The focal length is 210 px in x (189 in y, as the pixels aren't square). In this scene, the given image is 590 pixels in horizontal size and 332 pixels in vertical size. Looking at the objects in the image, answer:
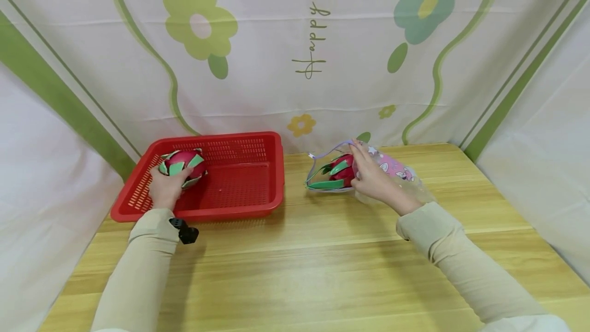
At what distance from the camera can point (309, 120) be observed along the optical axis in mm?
586

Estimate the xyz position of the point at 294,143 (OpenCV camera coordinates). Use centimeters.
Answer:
(-0.3, -7.6, 63.7)

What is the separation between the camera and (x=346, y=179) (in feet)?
1.64

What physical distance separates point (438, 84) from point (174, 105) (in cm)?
64.3

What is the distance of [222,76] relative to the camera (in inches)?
17.60

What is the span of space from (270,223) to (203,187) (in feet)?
0.74

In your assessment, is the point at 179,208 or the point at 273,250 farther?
the point at 179,208

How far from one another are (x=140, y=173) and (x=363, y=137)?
0.60 m

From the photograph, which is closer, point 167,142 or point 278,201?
point 278,201

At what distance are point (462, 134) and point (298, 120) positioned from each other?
1.718 ft

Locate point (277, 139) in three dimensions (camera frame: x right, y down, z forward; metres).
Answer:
(-0.048, -0.080, 0.565)

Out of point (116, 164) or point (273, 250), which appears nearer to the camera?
point (273, 250)

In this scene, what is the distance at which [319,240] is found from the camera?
18.61 inches

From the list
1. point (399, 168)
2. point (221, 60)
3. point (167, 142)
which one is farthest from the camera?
point (167, 142)

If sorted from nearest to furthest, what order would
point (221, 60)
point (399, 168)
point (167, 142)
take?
point (221, 60), point (399, 168), point (167, 142)

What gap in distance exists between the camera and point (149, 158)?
0.54 m

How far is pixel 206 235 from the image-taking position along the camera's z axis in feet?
1.61

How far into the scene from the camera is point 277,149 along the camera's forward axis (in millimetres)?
536

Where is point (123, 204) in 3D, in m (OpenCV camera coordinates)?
(-0.362, 0.089, 0.452)

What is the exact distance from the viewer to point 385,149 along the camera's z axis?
672mm

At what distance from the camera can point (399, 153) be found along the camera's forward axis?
650 mm

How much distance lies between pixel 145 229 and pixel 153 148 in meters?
0.31

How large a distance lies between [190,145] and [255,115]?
0.700ft
